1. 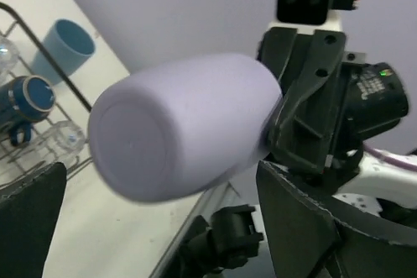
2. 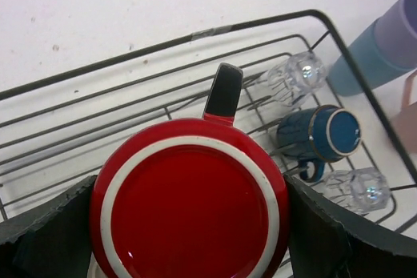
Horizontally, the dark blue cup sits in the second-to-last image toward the left.
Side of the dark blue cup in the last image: right.
